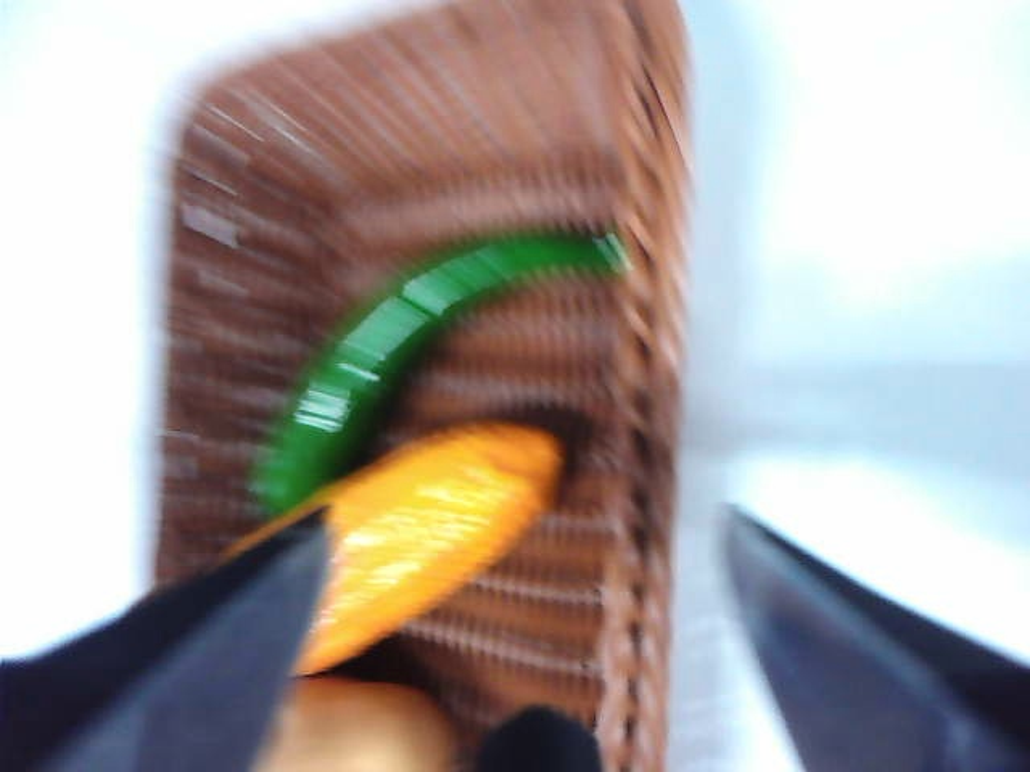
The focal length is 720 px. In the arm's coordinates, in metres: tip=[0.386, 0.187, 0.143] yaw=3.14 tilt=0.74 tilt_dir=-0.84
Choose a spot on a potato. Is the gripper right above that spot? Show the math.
Potato: pixel (362, 729)
Where the gripper would land: (533, 557)
Gap right in the picture ~ 0.025 m (measured in the arm's xy plane; from this camera angle, the point appears left of the landing spot)
Gap up in the picture ~ -0.006 m
Picture right, in the arm's axes = (cos(yaw), sin(yaw)) = (cos(3.14), sin(3.14)) = (-1.000, 0.002)
Picture up, in the arm's axes = (-sin(yaw), cos(yaw)) = (-0.002, -1.000)
Move = gap right * picture right + gap up * picture up = 0.025 * (-1.000, 0.002) + (-0.006) * (-0.002, -1.000) = (-0.025, 0.006) m
New position = tip + move = (0.386, 0.187) + (-0.025, 0.006) = (0.361, 0.193) m
Distance to move = sqrt((-0.025)**2 + 0.006**2) = 0.026 m
Lined up (within 0.02 m)? 0.026 >= 0.02, so no
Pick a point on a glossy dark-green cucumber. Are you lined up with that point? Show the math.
Glossy dark-green cucumber: pixel (404, 344)
Where the gripper would land: (533, 557)
Gap right in the picture ~ -0.087 m
Gap up in the picture ~ 0.059 m
Picture right, in the arm's axes = (cos(yaw), sin(yaw)) = (cos(3.14), sin(3.14)) = (-1.000, 0.002)
Picture up, in the arm's axes = (-sin(yaw), cos(yaw)) = (-0.002, -1.000)
Move = gap right * picture right + gap up * picture up = -0.087 * (-1.000, 0.002) + 0.059 * (-0.002, -1.000) = (0.087, -0.059) m
New position = tip + move = (0.386, 0.187) + (0.087, -0.059) = (0.473, 0.128) m
Distance to move = sqrt(0.087**2 + (-0.059)**2) = 0.105 m
Lined up (within 0.02 m)? 0.105 >= 0.02, so no
